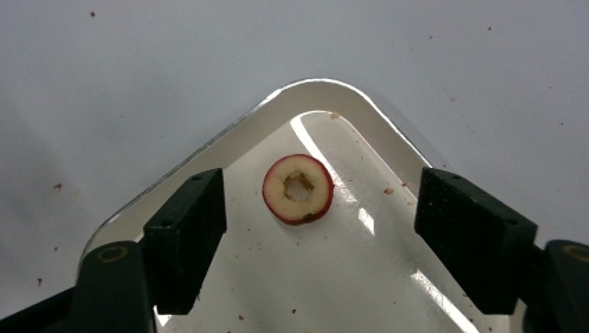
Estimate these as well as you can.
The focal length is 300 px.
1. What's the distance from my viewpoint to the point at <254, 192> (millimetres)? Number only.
142
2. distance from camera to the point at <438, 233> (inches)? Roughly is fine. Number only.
3
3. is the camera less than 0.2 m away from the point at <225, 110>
yes
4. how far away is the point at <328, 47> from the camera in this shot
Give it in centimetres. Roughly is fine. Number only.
16
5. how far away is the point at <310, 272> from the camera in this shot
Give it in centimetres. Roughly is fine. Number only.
13
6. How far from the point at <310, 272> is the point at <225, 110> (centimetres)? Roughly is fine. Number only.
9
